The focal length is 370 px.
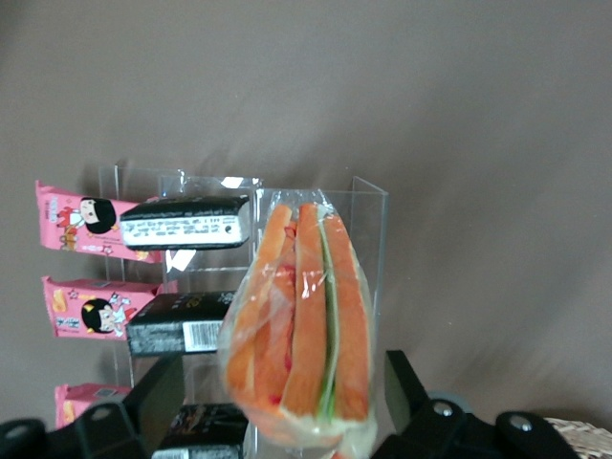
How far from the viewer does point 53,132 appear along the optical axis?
0.361 meters

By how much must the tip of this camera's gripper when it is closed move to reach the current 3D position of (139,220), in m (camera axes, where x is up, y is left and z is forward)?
(0.059, 0.095, 0.069)

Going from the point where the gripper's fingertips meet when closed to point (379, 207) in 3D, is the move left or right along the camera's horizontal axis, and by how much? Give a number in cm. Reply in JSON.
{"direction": "right", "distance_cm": 7.7}

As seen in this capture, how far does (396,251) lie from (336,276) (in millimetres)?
226

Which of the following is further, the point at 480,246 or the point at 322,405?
the point at 480,246

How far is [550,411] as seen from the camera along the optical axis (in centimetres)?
40.1

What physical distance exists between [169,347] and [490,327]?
316mm

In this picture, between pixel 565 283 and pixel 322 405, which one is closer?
pixel 322 405

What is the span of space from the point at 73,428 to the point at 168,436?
7.98 inches

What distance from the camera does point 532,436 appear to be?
3.37 inches

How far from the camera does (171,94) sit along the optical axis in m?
0.349

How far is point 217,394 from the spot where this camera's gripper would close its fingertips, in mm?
283

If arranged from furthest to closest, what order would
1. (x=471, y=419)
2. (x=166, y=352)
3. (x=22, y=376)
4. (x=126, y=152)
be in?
(x=22, y=376) > (x=126, y=152) > (x=166, y=352) > (x=471, y=419)

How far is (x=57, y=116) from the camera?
1.172 feet

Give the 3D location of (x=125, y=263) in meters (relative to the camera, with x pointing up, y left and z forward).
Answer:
(-0.034, 0.190, 0.377)

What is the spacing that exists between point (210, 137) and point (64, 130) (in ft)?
0.481

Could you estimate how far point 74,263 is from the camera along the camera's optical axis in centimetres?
38.8

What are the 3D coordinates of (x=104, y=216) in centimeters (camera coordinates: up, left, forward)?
(1.1, 17.1, 30.5)

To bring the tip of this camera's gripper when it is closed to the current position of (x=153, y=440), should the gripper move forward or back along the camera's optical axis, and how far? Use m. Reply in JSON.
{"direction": "back", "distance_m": 0.042}

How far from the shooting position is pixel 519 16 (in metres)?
0.324

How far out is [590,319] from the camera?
0.378 meters

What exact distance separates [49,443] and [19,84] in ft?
1.276

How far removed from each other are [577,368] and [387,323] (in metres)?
0.209

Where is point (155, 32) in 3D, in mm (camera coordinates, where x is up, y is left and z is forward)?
(183, 143, 338)

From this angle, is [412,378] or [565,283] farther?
[565,283]

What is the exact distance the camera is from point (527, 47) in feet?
1.077

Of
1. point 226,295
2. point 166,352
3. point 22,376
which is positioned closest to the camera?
point 166,352
